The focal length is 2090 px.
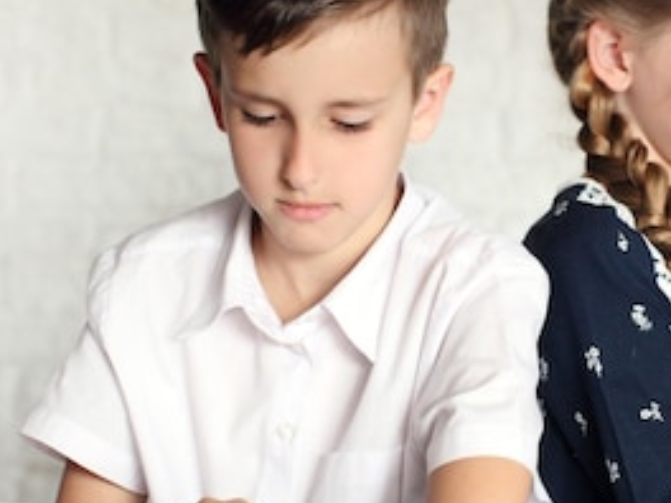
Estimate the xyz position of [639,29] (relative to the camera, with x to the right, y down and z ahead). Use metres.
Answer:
(0.27, -0.20, 1.85)

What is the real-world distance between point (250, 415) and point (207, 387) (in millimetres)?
42

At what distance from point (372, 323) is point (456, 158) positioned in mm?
1338

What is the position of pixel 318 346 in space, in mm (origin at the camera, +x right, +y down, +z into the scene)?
(-13, 76, 1680)

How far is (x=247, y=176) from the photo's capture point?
1586mm

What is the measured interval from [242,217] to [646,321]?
35 centimetres

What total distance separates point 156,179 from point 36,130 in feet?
0.64

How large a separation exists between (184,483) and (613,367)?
0.37m

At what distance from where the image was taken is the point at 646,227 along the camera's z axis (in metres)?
1.84

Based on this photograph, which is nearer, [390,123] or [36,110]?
[390,123]

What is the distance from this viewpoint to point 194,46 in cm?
305

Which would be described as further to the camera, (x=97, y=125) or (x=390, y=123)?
(x=97, y=125)

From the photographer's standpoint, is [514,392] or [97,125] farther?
[97,125]

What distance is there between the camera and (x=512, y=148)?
9.75 feet

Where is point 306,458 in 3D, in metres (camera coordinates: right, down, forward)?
(-0.02, 0.16, 1.67)

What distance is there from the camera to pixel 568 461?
1.81m

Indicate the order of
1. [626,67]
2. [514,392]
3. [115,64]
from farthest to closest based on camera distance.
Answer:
[115,64], [626,67], [514,392]

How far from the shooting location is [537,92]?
9.75 ft

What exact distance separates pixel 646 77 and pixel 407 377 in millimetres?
389

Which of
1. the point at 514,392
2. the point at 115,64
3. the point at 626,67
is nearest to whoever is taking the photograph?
the point at 514,392

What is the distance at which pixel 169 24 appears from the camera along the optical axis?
3.05 meters

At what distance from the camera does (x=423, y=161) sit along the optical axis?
2.97 meters

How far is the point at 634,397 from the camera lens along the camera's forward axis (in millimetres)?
1728
